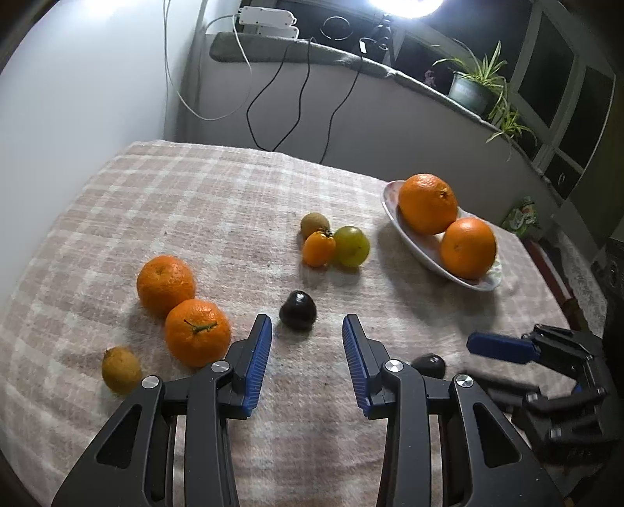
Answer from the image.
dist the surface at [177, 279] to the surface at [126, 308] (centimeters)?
around 5 centimeters

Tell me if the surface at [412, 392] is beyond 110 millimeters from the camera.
no

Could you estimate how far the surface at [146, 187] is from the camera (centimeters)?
around 21 centimeters

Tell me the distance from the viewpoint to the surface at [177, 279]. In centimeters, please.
around 13 centimeters

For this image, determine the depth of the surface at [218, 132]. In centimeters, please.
around 52 centimeters

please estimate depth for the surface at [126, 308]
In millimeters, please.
around 127 millimeters

